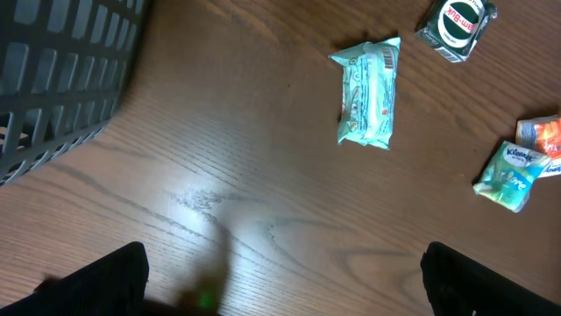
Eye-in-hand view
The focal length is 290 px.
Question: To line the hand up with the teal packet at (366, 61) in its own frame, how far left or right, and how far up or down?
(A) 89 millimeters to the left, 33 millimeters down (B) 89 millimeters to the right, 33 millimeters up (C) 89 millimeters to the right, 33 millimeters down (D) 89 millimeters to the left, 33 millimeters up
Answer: (B) 89 millimeters to the right, 33 millimeters up

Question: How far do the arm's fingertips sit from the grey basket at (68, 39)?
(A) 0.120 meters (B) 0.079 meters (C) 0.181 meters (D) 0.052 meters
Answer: (C) 0.181 meters

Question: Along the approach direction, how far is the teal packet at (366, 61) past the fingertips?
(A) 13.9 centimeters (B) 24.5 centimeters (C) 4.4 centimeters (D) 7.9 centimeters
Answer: (B) 24.5 centimeters

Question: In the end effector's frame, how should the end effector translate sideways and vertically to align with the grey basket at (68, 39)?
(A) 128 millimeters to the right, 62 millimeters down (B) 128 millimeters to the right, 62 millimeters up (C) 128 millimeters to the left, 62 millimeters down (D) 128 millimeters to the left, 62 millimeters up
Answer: (D) 128 millimeters to the left, 62 millimeters up

